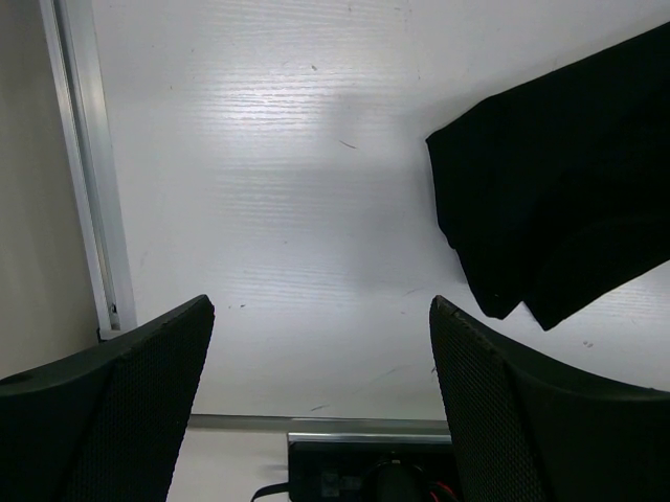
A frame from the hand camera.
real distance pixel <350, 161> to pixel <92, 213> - 211 mm
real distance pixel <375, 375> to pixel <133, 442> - 291 mm
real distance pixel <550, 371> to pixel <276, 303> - 279 mm
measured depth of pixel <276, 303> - 343 mm
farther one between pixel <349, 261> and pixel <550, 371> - Pixel <349, 261>
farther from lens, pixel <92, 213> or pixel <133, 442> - Pixel <92, 213>
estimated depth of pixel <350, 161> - 304 mm
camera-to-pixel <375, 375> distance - 364 mm
